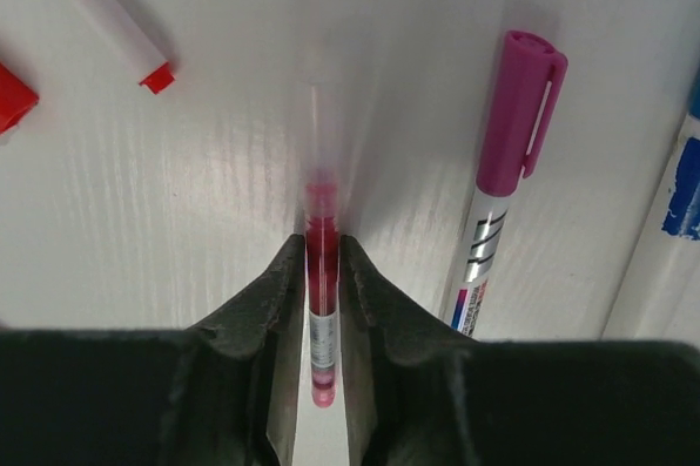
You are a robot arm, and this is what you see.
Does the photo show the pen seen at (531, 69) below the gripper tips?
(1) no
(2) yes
1
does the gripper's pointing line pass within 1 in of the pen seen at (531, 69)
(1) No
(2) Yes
1
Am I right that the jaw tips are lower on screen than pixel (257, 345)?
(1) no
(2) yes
1
